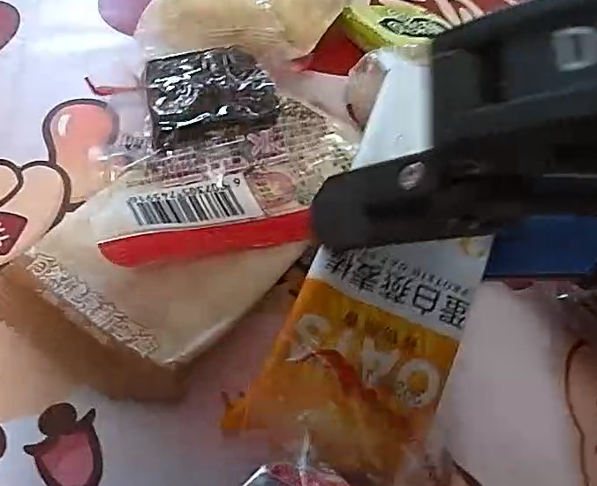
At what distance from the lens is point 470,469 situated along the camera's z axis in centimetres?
14.2

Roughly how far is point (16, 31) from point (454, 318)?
213mm

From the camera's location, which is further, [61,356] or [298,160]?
[298,160]

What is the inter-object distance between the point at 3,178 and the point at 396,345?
13.2cm

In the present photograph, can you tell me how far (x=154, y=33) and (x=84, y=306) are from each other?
0.115 m

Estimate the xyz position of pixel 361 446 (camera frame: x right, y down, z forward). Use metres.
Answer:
(0.015, 0.046, 0.118)

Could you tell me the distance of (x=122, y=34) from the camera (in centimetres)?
21.7

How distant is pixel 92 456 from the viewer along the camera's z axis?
0.118 metres

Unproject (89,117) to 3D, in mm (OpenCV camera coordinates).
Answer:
(-73, -49, 183)

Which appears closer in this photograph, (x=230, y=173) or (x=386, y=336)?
(x=386, y=336)

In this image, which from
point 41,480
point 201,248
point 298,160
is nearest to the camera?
point 41,480

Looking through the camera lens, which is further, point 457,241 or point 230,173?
point 230,173

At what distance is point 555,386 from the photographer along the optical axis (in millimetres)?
168

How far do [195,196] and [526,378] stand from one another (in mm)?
119

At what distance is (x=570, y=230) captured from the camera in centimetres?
12.8

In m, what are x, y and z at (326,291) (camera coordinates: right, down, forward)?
(0.007, 0.011, 0.129)

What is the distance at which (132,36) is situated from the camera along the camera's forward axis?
216 mm

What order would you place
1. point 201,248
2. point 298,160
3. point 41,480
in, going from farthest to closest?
point 298,160, point 201,248, point 41,480

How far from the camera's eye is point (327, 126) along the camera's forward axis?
0.567 feet

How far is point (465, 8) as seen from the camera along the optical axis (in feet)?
1.051

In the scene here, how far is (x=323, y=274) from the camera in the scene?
5.11 inches

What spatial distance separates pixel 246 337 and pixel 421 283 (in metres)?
0.050
